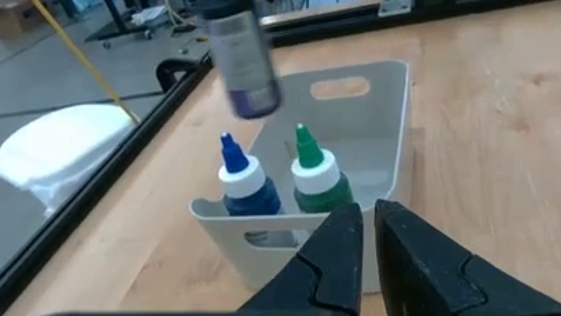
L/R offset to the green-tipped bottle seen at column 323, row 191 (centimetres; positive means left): +1.0
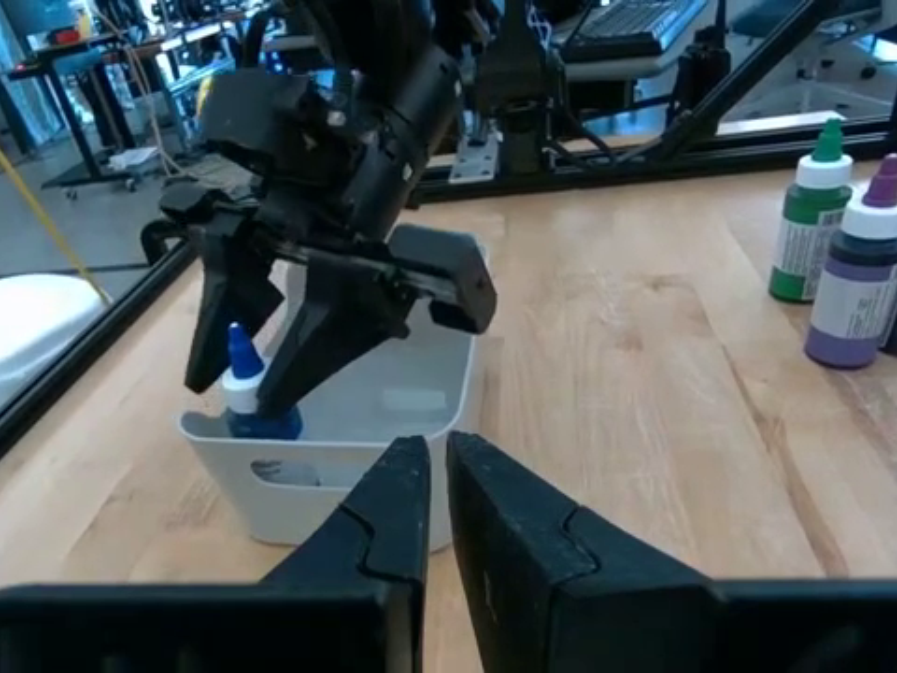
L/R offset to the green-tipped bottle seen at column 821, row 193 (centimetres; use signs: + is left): -26.7
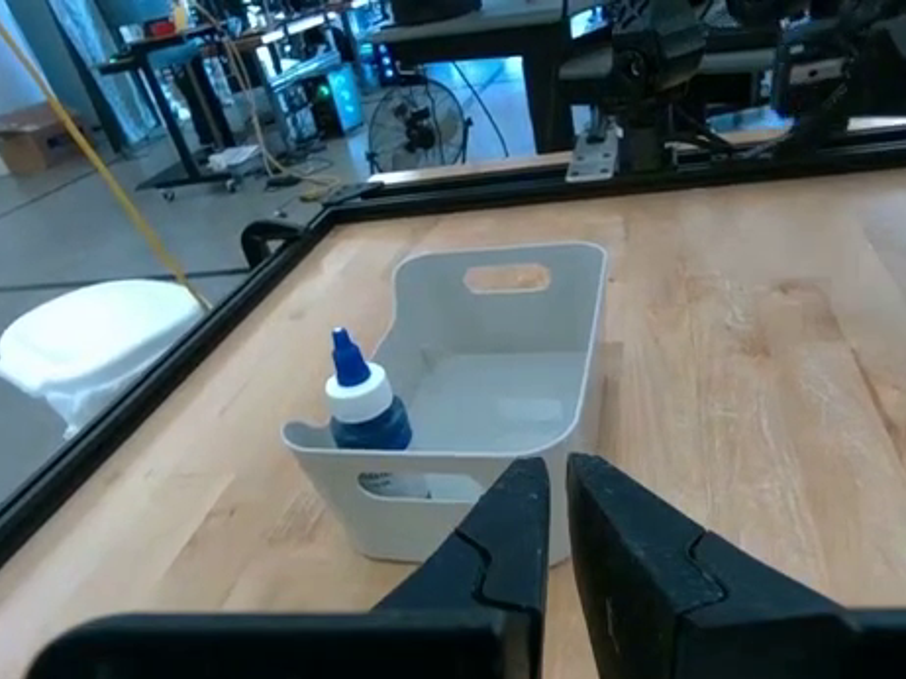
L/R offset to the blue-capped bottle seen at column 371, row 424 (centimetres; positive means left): +6.3
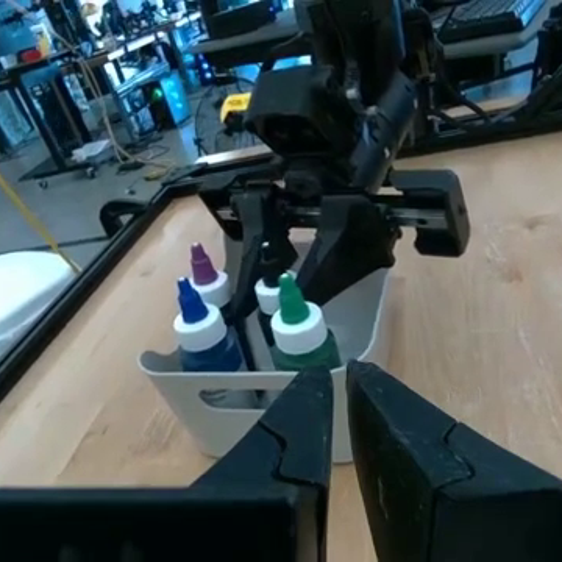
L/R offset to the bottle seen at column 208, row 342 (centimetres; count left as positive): +5.4
